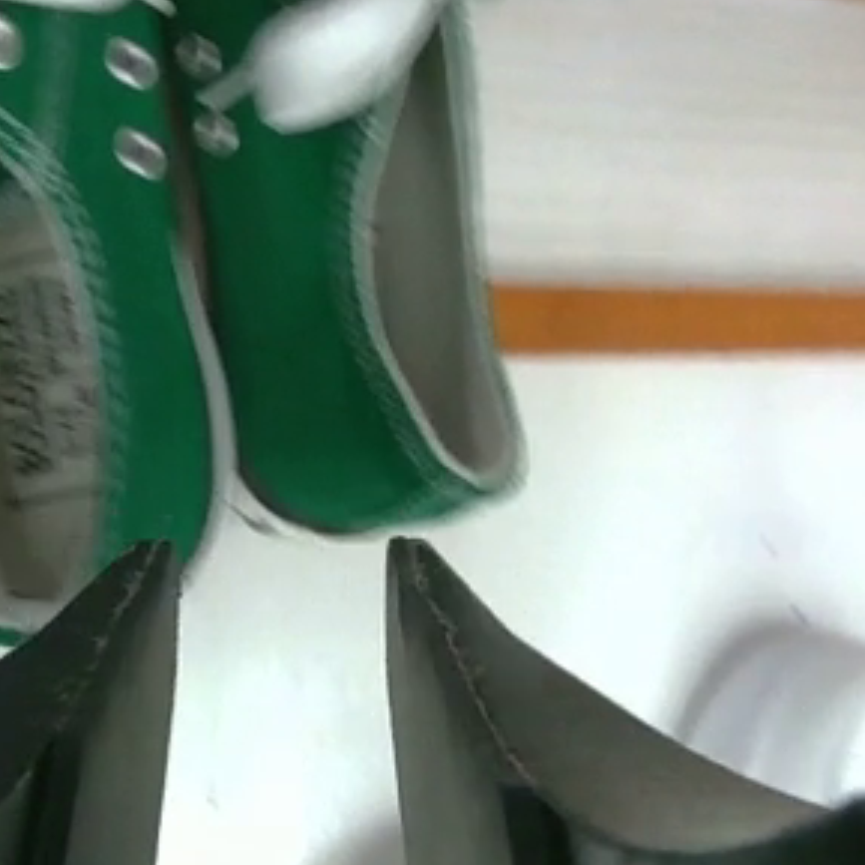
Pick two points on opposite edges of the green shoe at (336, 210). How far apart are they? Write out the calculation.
Physical span ~ 5.7 cm
Opposite edges: (204, 228), (477, 192)
Span in the image = sqrt((477 - 204)**2 + (228 - 192)**2) = 275 px
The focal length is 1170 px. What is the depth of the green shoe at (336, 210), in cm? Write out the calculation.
Depth = focal length * physical span / span in the image = 1170 * 5.7 / 275 = 24.3 cm
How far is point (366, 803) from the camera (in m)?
0.309
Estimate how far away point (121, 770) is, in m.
0.088
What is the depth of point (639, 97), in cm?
37.1
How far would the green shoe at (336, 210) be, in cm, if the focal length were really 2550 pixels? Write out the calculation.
Depth = focal length * physical span / span in the image = 2550 * 5.7 / 275 = 52.9 cm
